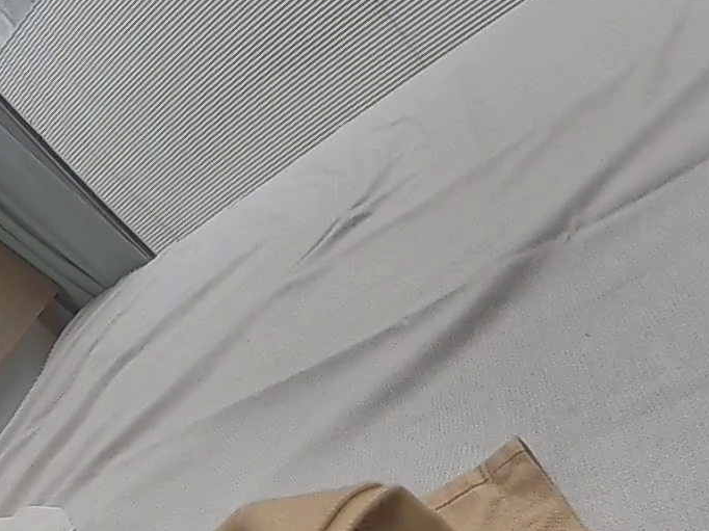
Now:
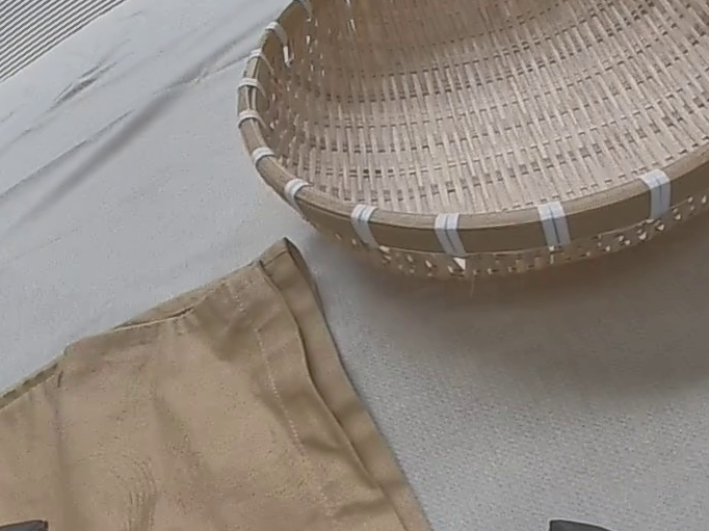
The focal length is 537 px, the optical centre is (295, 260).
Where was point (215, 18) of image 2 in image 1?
[539, 130]
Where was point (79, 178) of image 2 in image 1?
[400, 391]
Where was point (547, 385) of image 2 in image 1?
out of view
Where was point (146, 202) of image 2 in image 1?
[557, 478]
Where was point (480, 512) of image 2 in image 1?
out of view
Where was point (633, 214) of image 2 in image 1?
out of view
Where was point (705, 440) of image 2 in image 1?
out of view
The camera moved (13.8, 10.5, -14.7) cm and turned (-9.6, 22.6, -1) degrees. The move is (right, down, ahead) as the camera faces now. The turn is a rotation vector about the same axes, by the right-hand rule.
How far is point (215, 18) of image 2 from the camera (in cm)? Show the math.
Same point in image 1: (539, 130)
Lens distortion: too large to triangulate
Depth ≈ 63.7 cm
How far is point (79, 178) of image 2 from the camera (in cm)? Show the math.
Same point in image 1: (400, 391)
Lens distortion: too large to triangulate
Depth ≈ 49.4 cm
